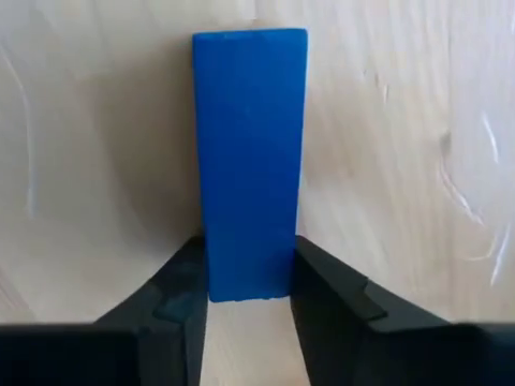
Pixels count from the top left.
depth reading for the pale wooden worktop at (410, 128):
9 cm.
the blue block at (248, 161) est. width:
2 cm.
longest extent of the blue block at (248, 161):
7 cm.
